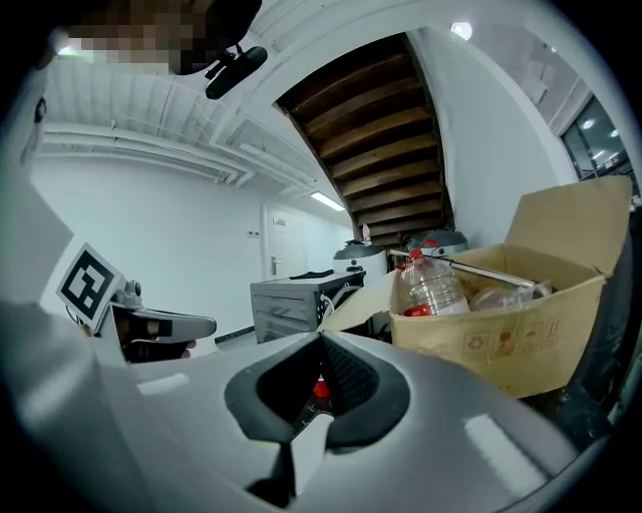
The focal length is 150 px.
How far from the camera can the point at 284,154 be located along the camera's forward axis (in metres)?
1.995

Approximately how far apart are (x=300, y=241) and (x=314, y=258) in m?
0.564

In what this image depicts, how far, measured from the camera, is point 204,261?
5.388 ft

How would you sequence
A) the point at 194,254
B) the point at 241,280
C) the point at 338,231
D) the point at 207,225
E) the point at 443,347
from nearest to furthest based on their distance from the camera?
the point at 443,347 → the point at 194,254 → the point at 207,225 → the point at 241,280 → the point at 338,231

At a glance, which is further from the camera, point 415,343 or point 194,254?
point 194,254

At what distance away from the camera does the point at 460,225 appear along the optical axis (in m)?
1.477

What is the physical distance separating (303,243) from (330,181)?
1.763m

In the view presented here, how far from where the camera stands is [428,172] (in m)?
1.310

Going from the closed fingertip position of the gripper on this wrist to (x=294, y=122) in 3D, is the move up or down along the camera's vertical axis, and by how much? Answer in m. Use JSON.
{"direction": "up", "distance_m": 1.371}

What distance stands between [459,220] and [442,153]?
889mm

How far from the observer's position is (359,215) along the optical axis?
2.237 metres

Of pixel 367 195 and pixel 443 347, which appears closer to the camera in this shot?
pixel 443 347

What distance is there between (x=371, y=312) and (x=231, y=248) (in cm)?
215.8

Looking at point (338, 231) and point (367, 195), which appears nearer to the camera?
point (367, 195)

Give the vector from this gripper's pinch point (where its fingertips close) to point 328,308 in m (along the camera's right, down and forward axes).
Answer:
(0.037, 0.169, 0.498)

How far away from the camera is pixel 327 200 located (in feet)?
10.421

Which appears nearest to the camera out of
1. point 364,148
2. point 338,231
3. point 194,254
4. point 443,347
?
point 443,347

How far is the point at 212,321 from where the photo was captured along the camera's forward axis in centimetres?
16.1

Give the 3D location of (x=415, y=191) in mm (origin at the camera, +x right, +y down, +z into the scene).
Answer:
(1140, -757, 1573)

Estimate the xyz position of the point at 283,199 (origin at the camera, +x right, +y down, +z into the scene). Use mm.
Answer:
(-770, -1116, 2932)

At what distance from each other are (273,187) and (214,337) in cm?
264.6

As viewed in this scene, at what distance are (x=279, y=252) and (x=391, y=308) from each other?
2552 mm

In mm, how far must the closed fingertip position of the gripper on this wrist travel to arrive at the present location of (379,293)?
446

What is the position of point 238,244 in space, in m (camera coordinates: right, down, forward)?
(-1.225, -0.141, 2.069)

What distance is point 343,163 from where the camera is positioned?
1.599m

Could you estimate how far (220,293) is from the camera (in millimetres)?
1768

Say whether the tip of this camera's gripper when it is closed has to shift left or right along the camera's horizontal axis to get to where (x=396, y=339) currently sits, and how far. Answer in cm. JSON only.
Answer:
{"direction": "right", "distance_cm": 17.7}
